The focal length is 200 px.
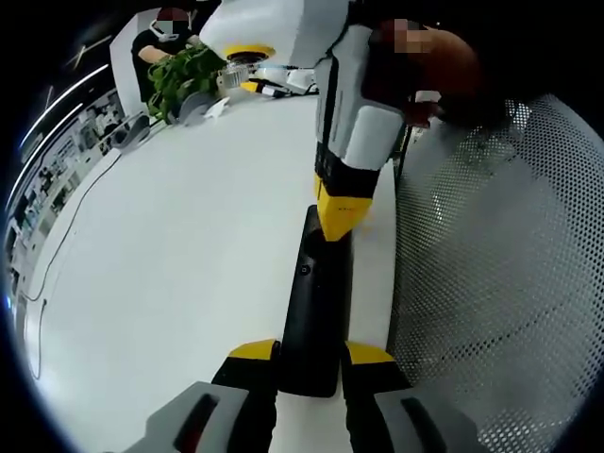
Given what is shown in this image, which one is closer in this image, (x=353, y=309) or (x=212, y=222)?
(x=353, y=309)

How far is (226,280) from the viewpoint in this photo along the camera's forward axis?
0.15m

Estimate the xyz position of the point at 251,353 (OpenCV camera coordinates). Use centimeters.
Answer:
(-3.1, 5.7, 8.7)

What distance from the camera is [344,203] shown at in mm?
105

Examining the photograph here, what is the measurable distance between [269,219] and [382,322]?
0.442ft

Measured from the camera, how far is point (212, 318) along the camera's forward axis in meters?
0.13

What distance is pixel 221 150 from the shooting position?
277 millimetres

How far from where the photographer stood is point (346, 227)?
0.399 feet

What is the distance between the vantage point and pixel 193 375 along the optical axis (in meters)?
0.10

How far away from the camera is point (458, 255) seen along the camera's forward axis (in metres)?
0.11

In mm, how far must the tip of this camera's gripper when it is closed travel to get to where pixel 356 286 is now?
46

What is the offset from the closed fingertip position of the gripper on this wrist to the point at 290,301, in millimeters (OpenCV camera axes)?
(-13, -8, 13)

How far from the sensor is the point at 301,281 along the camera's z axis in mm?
141

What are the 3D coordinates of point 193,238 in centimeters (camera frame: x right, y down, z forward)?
(-11.9, -0.3, 17.7)

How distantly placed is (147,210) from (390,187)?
1.049ft

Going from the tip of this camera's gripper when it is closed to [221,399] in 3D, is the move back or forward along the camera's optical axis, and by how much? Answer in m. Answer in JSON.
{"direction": "back", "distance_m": 0.075}

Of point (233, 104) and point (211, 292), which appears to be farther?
point (233, 104)

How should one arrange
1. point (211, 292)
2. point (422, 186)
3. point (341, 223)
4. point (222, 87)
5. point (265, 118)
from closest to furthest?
point (341, 223)
point (211, 292)
point (422, 186)
point (265, 118)
point (222, 87)

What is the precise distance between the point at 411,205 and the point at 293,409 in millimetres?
200

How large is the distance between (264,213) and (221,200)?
2.38 inches

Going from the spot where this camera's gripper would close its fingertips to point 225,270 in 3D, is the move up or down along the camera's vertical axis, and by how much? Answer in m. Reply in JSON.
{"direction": "up", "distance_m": 0.026}

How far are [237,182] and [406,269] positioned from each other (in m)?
0.21

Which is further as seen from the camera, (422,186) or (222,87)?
(222,87)

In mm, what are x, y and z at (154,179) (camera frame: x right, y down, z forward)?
(-269, -106, 250)

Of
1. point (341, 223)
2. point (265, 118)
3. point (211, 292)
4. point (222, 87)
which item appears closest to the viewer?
point (341, 223)

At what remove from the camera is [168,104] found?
0.36 metres
